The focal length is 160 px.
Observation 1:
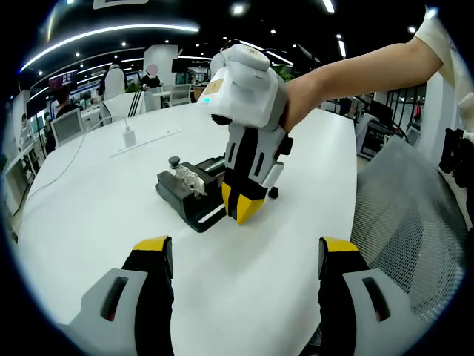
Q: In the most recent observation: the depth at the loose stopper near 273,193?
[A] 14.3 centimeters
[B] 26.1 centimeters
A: B
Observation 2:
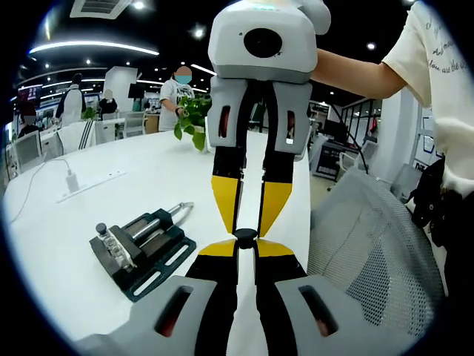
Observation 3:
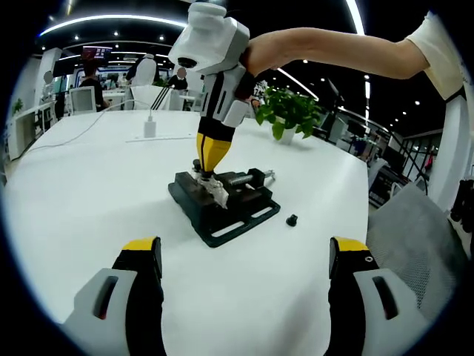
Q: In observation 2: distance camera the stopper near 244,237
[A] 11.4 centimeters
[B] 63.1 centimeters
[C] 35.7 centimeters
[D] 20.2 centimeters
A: A
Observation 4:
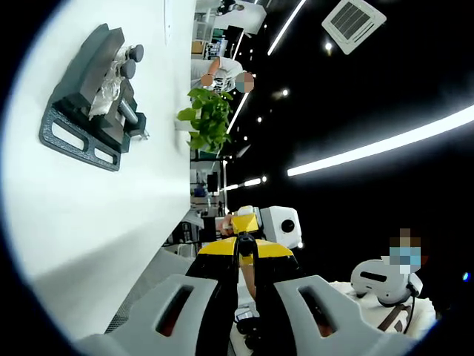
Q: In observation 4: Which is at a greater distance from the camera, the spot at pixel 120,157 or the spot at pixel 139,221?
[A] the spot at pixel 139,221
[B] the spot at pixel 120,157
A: A
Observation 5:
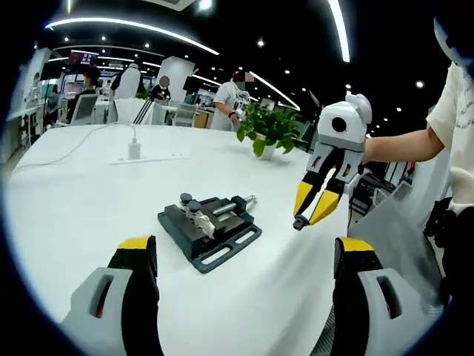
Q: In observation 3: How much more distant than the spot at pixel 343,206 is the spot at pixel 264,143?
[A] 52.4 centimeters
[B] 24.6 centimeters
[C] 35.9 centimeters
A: C
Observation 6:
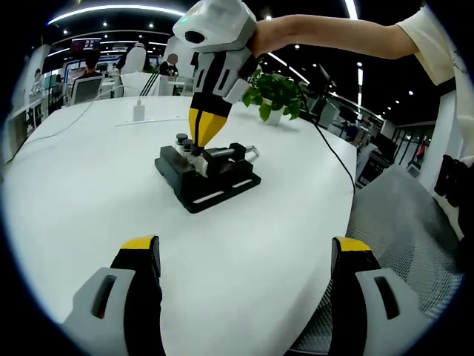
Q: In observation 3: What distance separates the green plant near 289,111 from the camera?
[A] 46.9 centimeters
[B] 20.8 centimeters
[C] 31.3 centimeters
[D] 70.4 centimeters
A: D
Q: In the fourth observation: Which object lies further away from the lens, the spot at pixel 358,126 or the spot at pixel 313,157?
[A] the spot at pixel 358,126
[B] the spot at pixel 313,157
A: B
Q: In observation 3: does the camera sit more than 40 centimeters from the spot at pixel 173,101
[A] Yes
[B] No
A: A
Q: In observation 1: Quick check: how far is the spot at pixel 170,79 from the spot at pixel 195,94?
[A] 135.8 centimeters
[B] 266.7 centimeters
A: A
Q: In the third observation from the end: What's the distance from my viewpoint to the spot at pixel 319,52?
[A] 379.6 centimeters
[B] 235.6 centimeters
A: B
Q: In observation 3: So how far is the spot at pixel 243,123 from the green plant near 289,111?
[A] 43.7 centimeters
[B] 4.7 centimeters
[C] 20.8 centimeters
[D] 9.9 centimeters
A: A
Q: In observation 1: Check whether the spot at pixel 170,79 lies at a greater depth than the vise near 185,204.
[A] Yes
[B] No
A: A
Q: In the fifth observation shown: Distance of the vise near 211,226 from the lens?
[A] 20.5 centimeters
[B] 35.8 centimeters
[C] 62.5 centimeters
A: A
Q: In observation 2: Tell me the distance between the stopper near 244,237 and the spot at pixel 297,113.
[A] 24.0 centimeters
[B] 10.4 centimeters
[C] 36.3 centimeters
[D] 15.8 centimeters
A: B
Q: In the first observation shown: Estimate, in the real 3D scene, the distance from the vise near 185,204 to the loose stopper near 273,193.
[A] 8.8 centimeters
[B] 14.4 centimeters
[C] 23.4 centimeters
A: B
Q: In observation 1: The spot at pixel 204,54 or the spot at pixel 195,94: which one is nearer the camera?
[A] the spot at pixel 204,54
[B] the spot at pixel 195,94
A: B
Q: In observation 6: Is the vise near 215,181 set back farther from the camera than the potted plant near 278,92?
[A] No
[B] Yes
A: A
